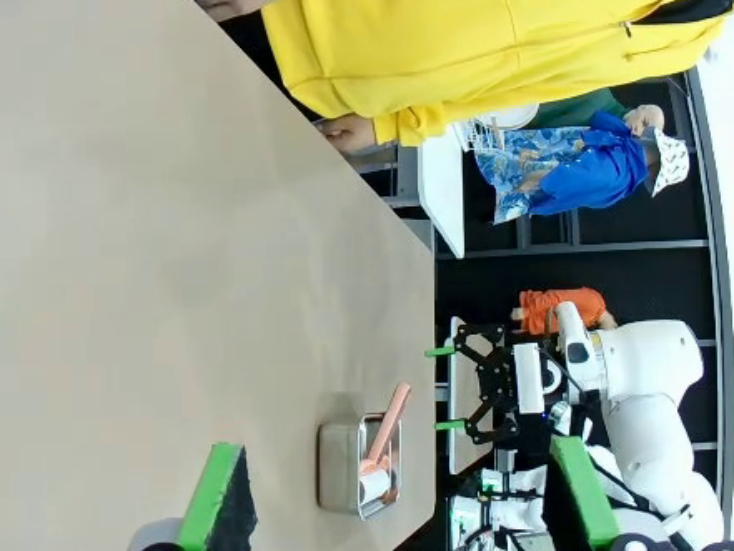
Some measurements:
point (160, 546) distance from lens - 11 centimeters
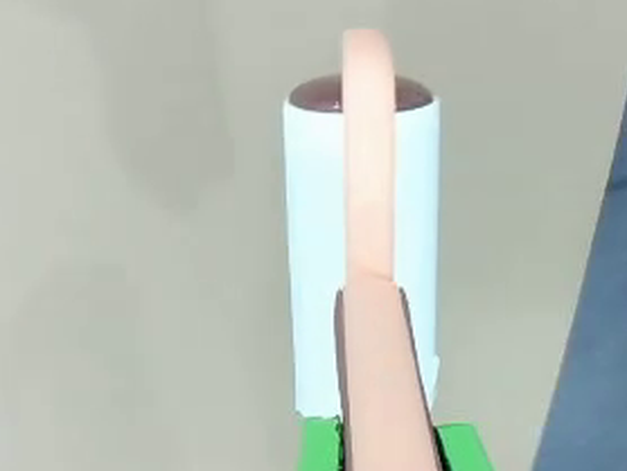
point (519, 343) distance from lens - 41 centimeters
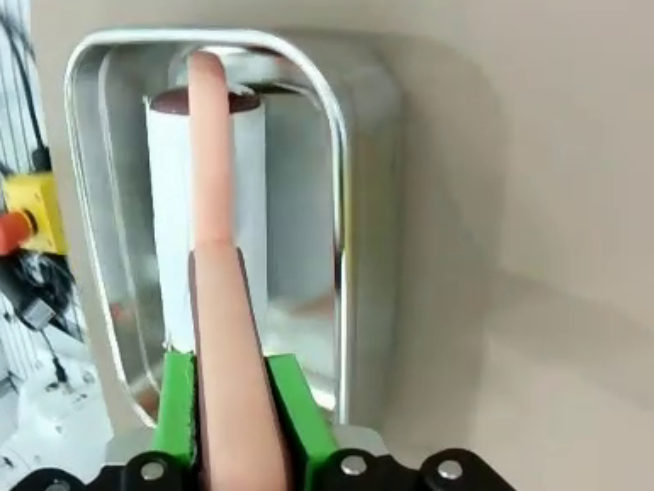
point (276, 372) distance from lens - 15 centimeters
